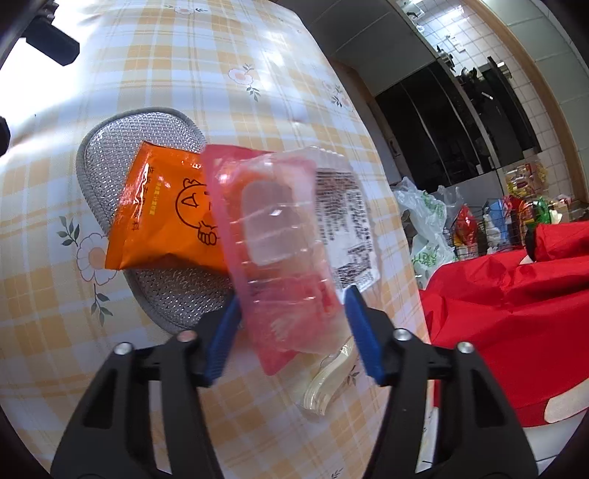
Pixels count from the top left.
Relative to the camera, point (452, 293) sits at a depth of 0.401 m.
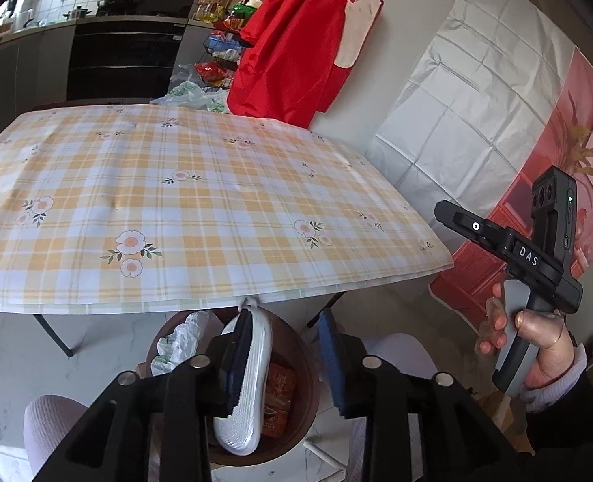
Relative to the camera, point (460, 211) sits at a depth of 0.168 m.
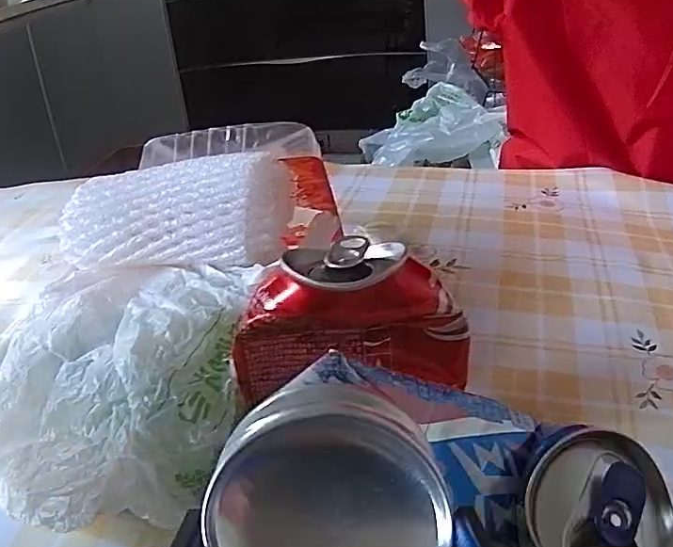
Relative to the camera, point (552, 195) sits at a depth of 0.500 m.
